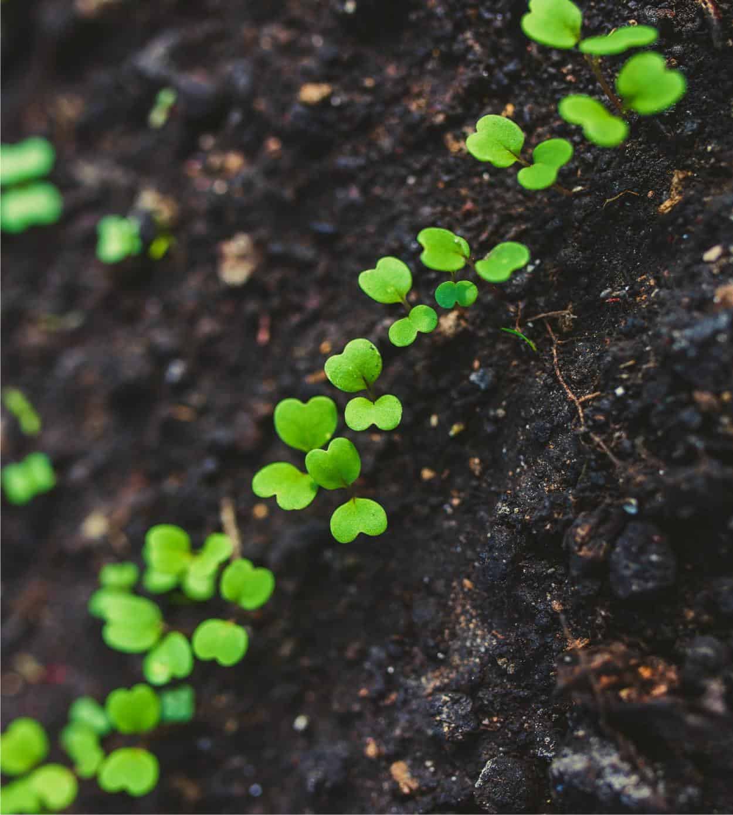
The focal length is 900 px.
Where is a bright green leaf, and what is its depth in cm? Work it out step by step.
Pixel: (620, 40)
Edge pixels: (580, 49), (658, 31)
Size in pixels = √((658 − 580)² + (49 − 31)²) = 80 px
Physical size ≈ 1.6 cm
Distance = focal length × physical size ÷ size in pixels = 900 × 1.6 ÷ 80 = 18.0 cm
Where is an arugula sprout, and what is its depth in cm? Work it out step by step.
Pixel: (509, 151)
Edge pixels: (472, 133), (570, 193)
Size in pixels = √((570 − 472)² + (193 − 133)²) = 115 px
Physical size ≈ 2.7 cm
Distance = focal length × physical size ÷ size in pixels = 900 × 2.7 ÷ 115 = 21.1 cm
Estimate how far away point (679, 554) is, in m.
0.19
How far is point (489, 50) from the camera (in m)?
0.25
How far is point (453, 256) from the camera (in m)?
0.22
